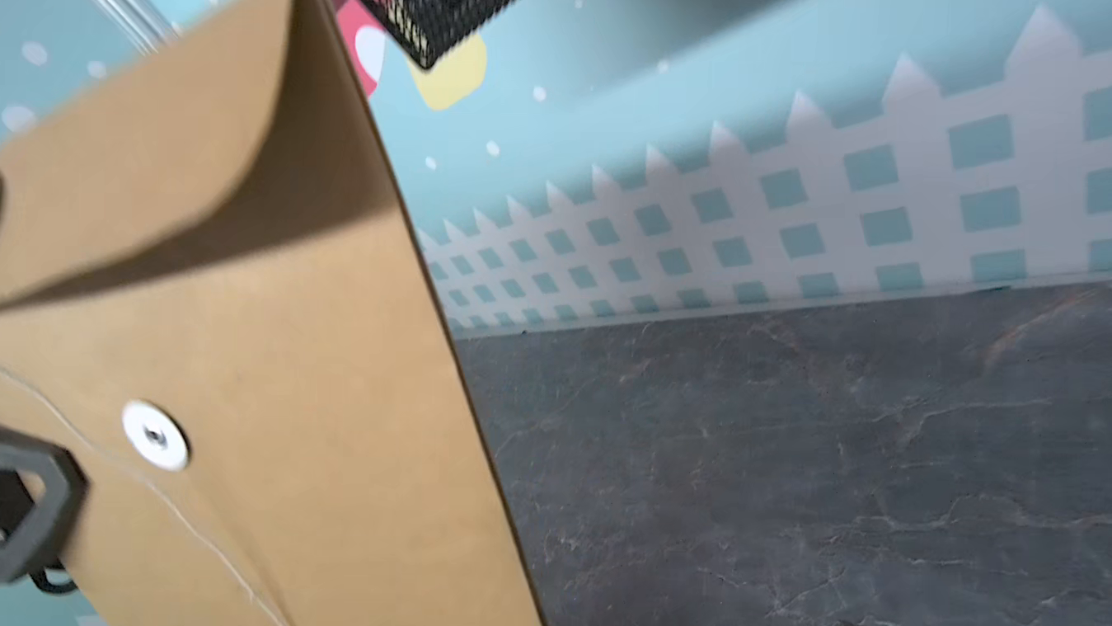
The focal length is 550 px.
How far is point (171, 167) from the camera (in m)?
0.106
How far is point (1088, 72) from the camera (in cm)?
30.0
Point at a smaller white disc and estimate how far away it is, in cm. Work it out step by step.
Position in the image: (157, 436)
Edge pixels: (125, 406), (185, 466)
Apparent size = √((185 - 125)² + (466 - 406)²) = 85 px
Actual size ≈ 2.7 cm
Depth = focal length · actual size / apparent size = 550 · 2.7 / 85 = 17.5 cm
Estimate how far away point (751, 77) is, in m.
0.389
